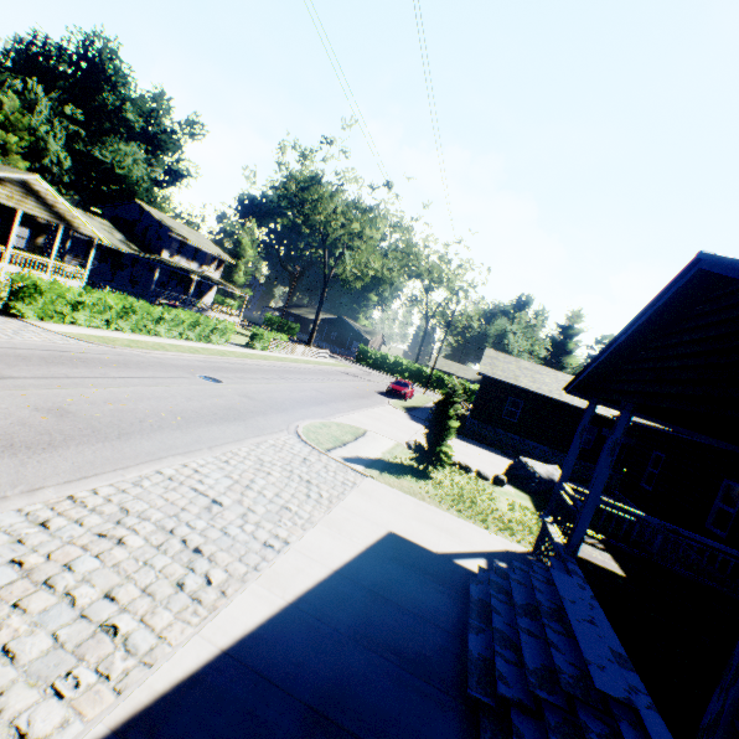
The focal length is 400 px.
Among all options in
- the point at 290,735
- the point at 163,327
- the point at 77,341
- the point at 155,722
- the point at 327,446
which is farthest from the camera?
the point at 163,327

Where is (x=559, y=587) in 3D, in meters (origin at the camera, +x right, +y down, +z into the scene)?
(3.19, 3.66, 6.78)

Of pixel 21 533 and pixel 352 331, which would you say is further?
pixel 352 331

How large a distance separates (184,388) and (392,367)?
50.6 metres

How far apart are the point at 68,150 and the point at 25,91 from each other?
24.4 feet

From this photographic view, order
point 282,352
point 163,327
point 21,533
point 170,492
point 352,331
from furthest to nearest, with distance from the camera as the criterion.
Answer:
point 352,331 → point 282,352 → point 163,327 → point 170,492 → point 21,533

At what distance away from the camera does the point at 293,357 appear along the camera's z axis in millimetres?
37991

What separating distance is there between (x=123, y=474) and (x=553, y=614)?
7.82 m

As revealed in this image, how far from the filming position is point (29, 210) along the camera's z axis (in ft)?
77.3

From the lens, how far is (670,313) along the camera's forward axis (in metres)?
7.11

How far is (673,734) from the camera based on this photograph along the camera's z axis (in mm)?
4404

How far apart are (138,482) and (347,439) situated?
8.78 metres

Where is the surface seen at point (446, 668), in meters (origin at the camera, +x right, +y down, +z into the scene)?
(1.07, 4.16, 5.58)

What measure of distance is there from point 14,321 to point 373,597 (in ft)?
58.2

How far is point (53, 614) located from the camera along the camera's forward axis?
4210 mm

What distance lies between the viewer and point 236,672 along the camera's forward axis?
438cm

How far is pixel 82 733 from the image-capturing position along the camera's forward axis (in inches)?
131

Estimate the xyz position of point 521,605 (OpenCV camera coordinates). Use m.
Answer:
(2.47, 3.85, 6.55)

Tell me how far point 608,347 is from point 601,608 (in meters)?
5.07

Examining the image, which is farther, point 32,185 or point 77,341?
point 32,185

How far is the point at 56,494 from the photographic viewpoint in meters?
6.18

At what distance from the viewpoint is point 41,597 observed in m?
4.34

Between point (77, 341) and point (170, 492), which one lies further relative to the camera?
point (77, 341)
